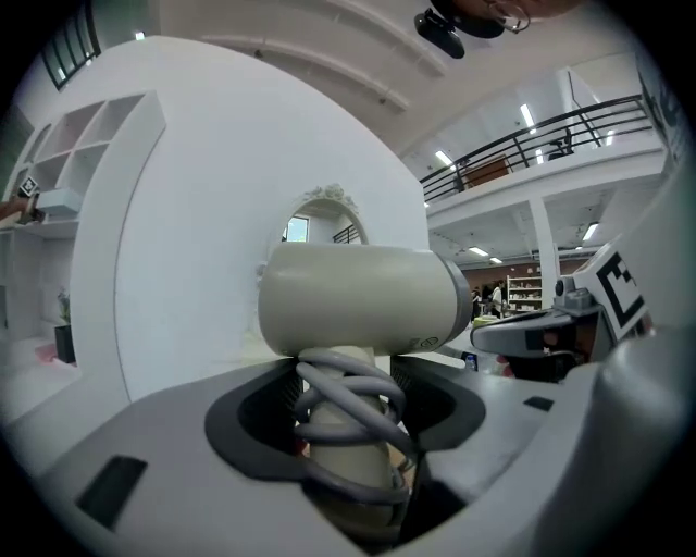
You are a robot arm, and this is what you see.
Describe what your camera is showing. A fisheye view shows a grey-beige hair dryer with a coiled cord around its handle, in front of a white wall with a mirror, with white shelves on the left and a large room with an upper balcony on the right.
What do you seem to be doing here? Handling a hair dryer
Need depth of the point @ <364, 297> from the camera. 0.090 m
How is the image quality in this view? Brightly lit and fairly clear, with strong fisheye distortion and dark corners
